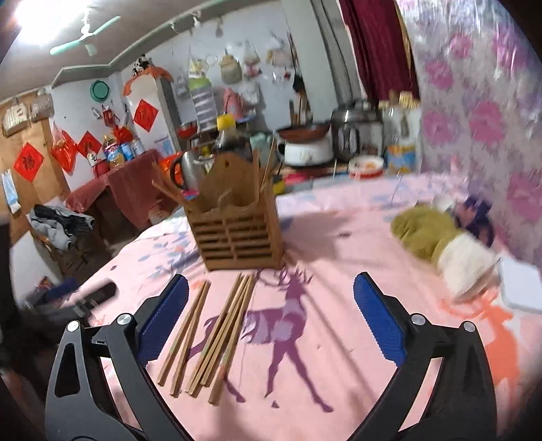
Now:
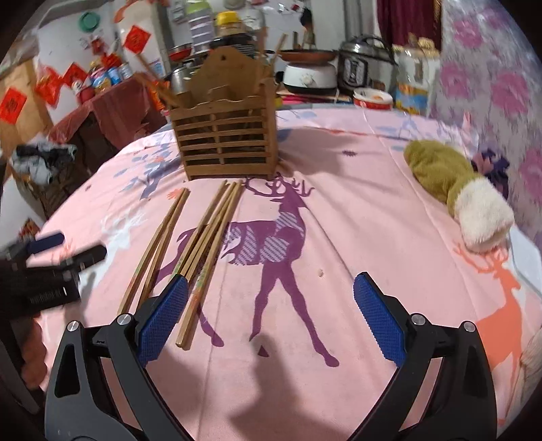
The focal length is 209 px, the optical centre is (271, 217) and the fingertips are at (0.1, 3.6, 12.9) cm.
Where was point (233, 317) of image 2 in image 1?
[252, 382]
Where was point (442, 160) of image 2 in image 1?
[425, 226]
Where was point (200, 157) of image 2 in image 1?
[217, 254]
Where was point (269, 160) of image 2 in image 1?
[274, 255]
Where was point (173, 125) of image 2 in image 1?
[190, 221]
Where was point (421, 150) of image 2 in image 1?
[405, 222]
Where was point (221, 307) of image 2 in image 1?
[242, 375]
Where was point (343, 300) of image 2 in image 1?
[335, 365]
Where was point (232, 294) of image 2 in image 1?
[251, 366]
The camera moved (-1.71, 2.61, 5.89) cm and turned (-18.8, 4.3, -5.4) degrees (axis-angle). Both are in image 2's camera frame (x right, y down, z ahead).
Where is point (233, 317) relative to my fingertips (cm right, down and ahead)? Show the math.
In image 1: (252, 382)
Lens distortion: too large to triangulate
Depth by eye ≈ 14.8 cm
Right of the camera ≈ -3.0 cm
Down from the camera ≈ 7.8 cm
Offset = (right, down, depth) − fingertips = (-3.0, 7.8, 14.8) − (0.1, 3.6, 12.9) = (-3.1, 4.2, 1.9) cm
Would the fingertips close on that exact spot? no
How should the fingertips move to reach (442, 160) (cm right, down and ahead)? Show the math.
In image 1: (425, 226)
Lens distortion: too large to triangulate
Depth by eye ≈ 20.3 cm
Right of the camera ≈ 23.2 cm
Down from the camera ≈ -7.6 cm
Offset = (right, down, depth) − fingertips = (23.2, -7.6, 20.3) − (0.1, 3.6, 12.9) = (23.1, -11.2, 7.4) cm
Would the fingertips close on that exact spot? no
